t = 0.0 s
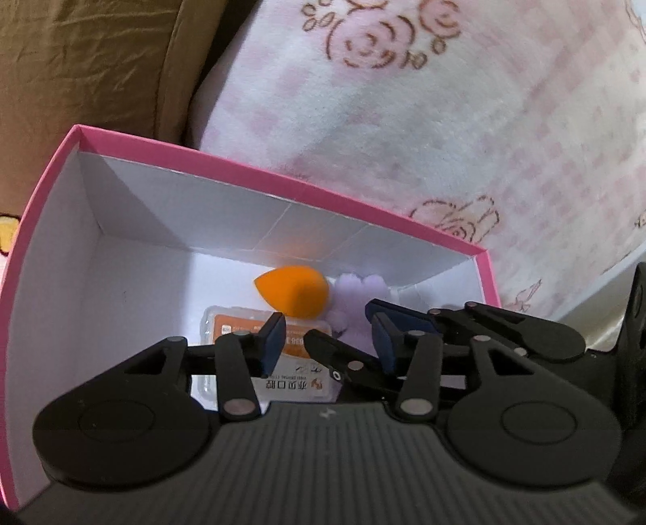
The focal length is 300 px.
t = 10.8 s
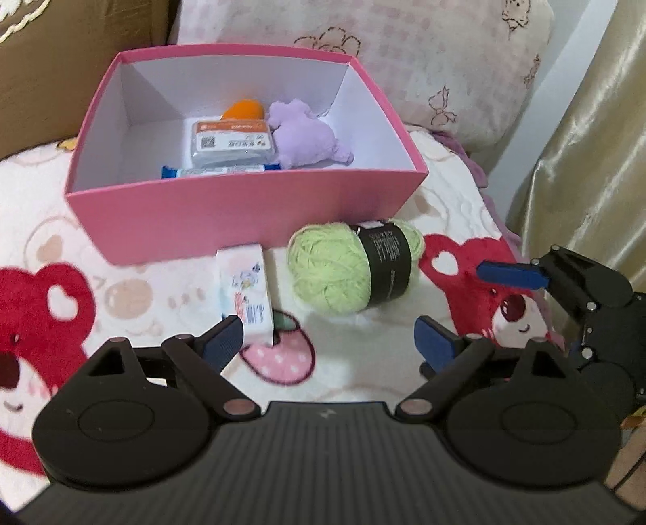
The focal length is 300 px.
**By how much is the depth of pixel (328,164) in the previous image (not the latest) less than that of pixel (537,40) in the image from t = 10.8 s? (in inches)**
7 inches

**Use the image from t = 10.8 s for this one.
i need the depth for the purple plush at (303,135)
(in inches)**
13 inches

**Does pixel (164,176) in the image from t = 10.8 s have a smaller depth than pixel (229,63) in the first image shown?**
nope

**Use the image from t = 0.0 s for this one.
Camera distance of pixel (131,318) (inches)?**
7 inches

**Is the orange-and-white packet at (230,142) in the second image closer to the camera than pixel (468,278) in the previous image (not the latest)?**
nope

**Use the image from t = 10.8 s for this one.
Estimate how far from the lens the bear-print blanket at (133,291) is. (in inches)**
9 inches

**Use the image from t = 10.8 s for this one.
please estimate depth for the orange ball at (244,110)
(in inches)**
13 inches

